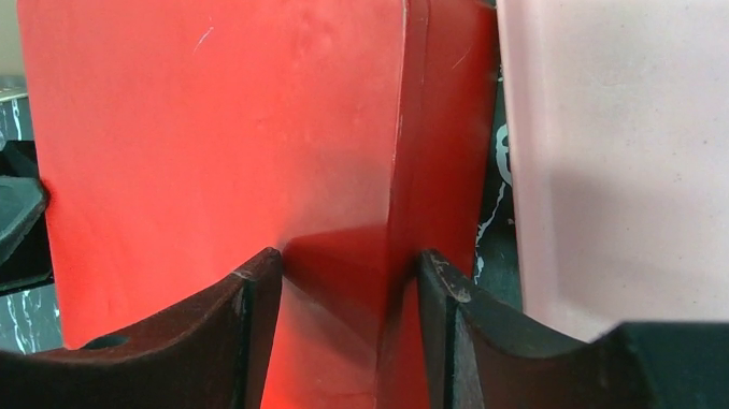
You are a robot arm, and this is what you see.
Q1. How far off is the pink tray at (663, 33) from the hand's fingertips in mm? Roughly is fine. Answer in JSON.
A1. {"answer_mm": 114}

